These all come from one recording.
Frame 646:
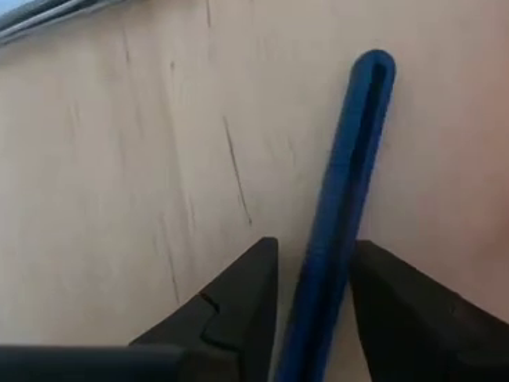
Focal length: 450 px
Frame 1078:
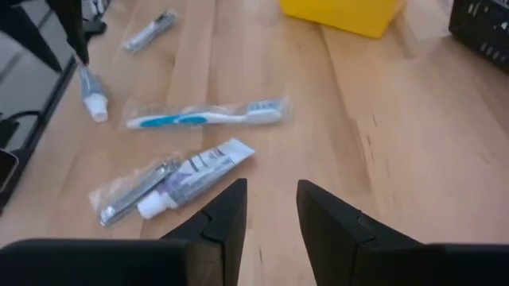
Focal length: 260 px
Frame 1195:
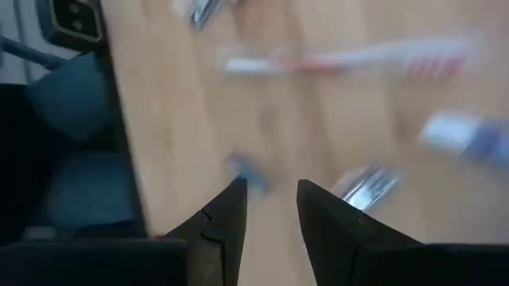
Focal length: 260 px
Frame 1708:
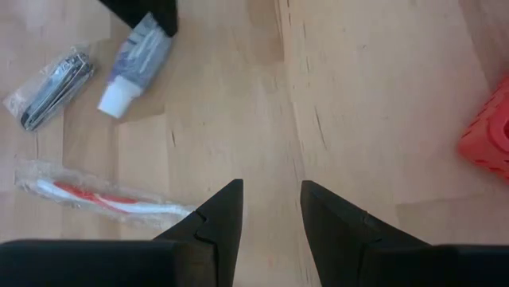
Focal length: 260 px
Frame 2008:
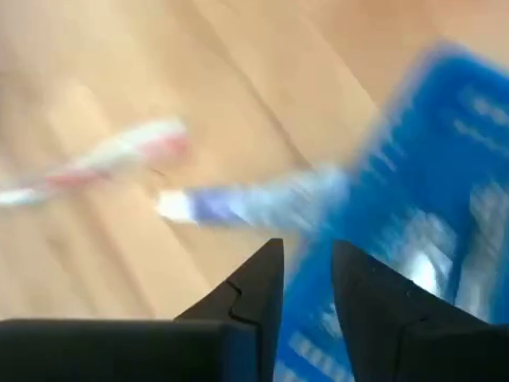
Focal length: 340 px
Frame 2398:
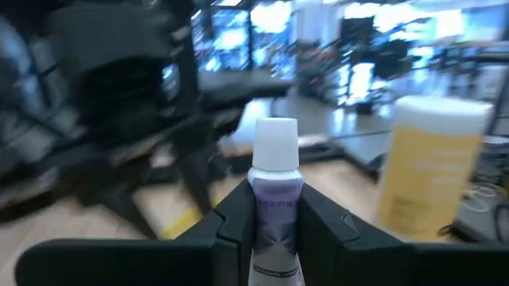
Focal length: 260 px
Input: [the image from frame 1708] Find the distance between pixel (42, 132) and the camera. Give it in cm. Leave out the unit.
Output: 21.2
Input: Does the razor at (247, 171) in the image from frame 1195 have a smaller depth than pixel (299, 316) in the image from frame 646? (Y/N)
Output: N
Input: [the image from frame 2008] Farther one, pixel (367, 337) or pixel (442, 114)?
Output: pixel (442, 114)
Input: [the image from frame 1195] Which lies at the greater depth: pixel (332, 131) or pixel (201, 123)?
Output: pixel (201, 123)
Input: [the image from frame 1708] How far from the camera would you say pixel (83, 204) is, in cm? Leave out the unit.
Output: 18.7
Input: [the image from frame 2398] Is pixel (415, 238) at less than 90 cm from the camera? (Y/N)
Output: Y
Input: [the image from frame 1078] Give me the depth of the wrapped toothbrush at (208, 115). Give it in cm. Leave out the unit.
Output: 25.1
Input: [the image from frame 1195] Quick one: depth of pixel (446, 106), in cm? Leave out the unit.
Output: 15.5
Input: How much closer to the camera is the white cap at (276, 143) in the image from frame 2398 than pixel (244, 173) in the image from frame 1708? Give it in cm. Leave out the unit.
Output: 7.8
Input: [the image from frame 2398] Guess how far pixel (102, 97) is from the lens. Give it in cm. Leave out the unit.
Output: 14.2
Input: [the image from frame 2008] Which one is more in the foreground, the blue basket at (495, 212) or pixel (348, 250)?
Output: pixel (348, 250)
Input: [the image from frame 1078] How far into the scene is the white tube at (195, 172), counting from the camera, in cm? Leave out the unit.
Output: 21.0
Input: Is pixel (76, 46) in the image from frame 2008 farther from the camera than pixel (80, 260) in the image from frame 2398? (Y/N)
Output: Y
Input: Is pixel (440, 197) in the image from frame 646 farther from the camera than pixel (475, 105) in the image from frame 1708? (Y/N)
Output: N
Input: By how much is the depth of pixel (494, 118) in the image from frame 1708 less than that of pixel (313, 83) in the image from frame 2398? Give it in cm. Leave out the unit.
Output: 445.0
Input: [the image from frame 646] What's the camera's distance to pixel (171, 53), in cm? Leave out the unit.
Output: 11.5
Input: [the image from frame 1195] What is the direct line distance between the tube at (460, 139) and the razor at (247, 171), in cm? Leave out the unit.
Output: 14.1
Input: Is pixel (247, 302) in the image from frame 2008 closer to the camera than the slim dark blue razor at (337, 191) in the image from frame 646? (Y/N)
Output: Y
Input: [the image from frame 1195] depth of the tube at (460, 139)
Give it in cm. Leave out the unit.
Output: 13.8
